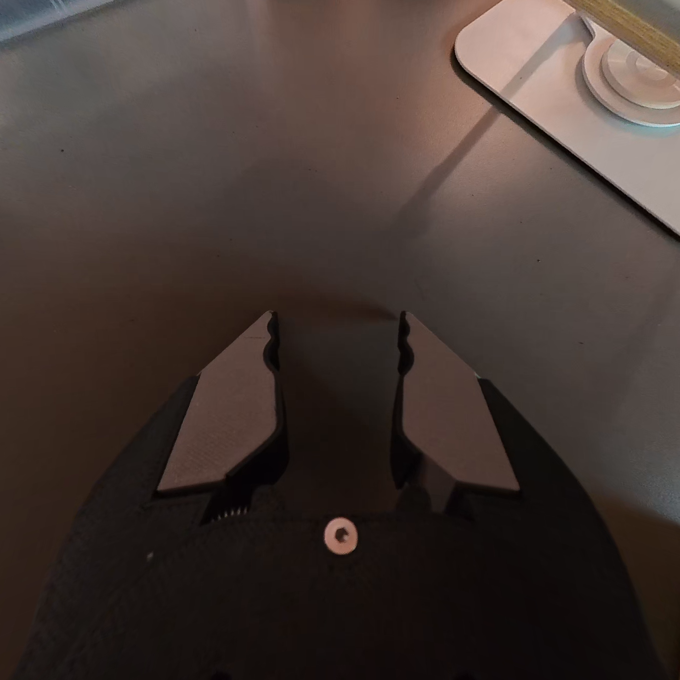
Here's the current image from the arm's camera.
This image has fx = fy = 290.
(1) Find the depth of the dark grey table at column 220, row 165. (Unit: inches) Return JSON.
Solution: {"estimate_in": 7}
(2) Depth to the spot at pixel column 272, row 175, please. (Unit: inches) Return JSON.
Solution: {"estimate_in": 7}
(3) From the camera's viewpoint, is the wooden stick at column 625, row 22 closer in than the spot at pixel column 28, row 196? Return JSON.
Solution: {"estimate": true}
